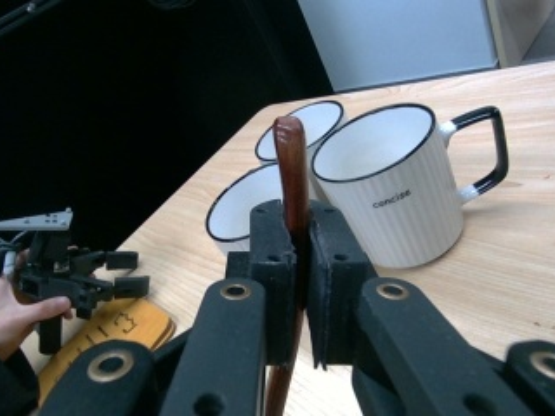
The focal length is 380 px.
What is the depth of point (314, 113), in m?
0.353
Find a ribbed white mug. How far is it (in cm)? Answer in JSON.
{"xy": [382, 172], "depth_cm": 22.7}
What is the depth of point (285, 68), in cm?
159.4
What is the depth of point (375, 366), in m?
0.068
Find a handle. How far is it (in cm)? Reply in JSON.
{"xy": [488, 113], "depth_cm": 24.2}
